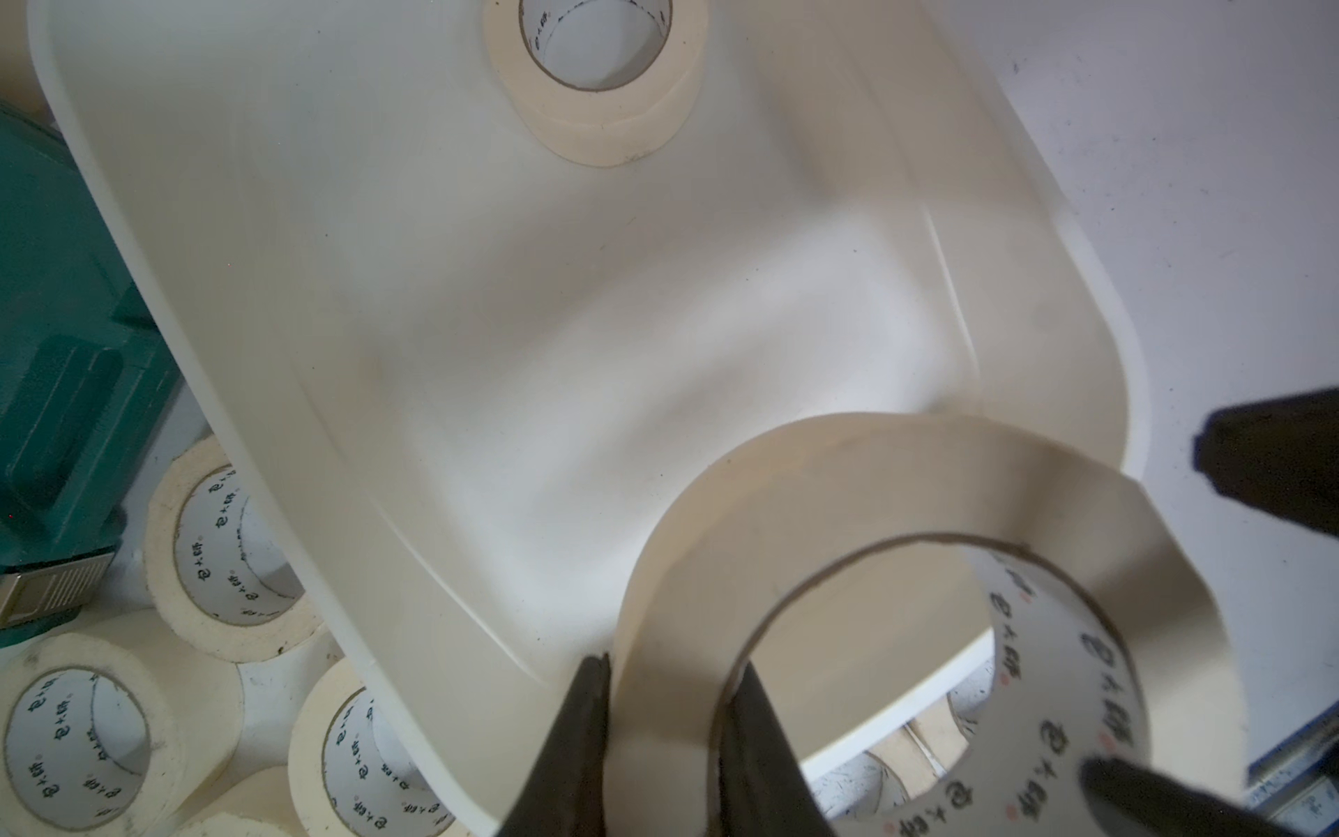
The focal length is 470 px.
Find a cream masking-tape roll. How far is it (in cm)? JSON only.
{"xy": [225, 588], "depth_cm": 26.2}
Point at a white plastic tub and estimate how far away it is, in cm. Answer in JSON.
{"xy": [481, 335], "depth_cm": 27.6}
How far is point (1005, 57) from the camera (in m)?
0.267
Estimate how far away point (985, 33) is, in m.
0.267
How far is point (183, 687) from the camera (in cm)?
25.2
